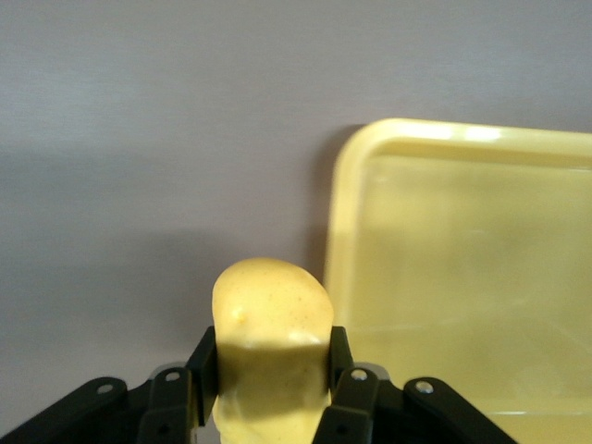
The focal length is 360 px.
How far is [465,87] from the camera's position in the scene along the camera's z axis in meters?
0.252

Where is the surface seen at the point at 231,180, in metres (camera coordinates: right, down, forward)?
(-0.048, -0.032, 0.256)

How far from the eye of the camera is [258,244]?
26.9cm

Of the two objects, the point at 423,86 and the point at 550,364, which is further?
the point at 550,364

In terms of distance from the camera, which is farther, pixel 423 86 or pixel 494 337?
pixel 494 337

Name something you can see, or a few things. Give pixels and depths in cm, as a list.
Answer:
- potato (271, 318): 14.1 cm

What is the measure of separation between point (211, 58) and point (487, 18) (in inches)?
7.44

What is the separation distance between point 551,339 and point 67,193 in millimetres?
400

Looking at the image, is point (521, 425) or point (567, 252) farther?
point (521, 425)

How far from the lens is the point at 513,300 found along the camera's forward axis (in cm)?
29.2

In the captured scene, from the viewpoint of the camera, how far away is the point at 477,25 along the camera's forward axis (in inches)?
9.56

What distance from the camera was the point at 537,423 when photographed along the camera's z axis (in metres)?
0.318

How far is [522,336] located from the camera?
0.300 m

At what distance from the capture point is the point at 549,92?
257 millimetres

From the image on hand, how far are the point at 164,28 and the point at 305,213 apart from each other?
154 millimetres

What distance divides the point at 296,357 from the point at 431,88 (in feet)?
0.679

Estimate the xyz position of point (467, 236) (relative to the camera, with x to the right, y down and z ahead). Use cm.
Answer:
(13.1, 0.8, 27.7)

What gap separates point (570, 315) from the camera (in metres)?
0.298
